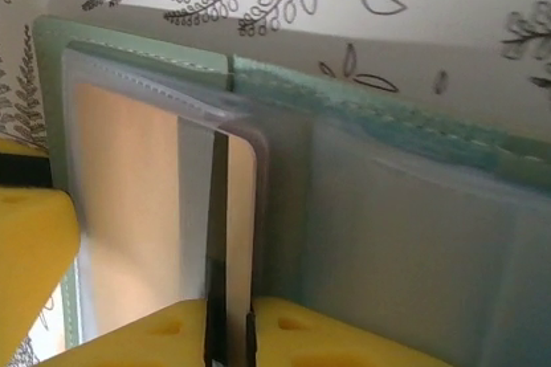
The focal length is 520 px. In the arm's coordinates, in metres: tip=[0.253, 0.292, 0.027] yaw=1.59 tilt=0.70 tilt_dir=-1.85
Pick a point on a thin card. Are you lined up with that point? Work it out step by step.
Thin card: pixel (240, 245)
Where the gripper would land if it went straight down: (228, 322)
Error right in the picture ≈ 0.003 m
Error up in the picture ≈ 0.016 m
Picture right, in the arm's axes = (cos(yaw), sin(yaw)) = (cos(1.59), sin(1.59)) = (-0.019, 1.000)
Picture up, in the arm's axes = (-sin(yaw), cos(yaw)) = (-1.000, -0.019)
Move = error right × picture right + error up × picture up = 0.003 × (-0.019, 1.000) + 0.016 × (-1.000, -0.019) = (-0.016, 0.003) m
New position = tip + move = (0.253, 0.292) + (-0.016, 0.003) = (0.237, 0.295) m
Distance to move = √((-0.016)² + 0.003²) = 0.016 m
Lined up (within 0.02 m)? 0.016 < 0.02, so yes
